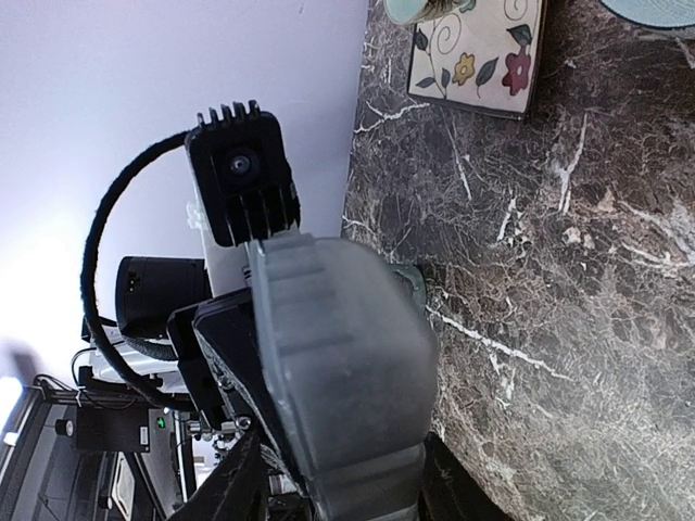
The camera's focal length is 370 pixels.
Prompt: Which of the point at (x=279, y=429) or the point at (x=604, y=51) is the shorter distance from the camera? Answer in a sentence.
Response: Of the point at (x=279, y=429) and the point at (x=604, y=51), the shallower in depth is the point at (x=279, y=429).

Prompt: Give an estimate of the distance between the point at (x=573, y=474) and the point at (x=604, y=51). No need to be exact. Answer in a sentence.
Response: The distance separating the point at (x=573, y=474) and the point at (x=604, y=51) is roughly 286 mm.

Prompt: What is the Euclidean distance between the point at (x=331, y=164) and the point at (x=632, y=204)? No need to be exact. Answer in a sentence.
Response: The segment joining the point at (x=331, y=164) and the point at (x=632, y=204) has a length of 574 mm.

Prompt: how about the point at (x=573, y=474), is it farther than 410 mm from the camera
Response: No

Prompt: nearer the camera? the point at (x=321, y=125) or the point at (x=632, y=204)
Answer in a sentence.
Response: Weighing the point at (x=321, y=125) against the point at (x=632, y=204) for camera distance, the nearer is the point at (x=632, y=204).

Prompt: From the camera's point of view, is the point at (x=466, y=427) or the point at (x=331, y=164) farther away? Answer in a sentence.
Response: As for the point at (x=331, y=164) and the point at (x=466, y=427), the farther away is the point at (x=331, y=164).

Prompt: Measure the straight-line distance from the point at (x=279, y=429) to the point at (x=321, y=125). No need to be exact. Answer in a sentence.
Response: Between the point at (x=279, y=429) and the point at (x=321, y=125), the distance is 638 mm.

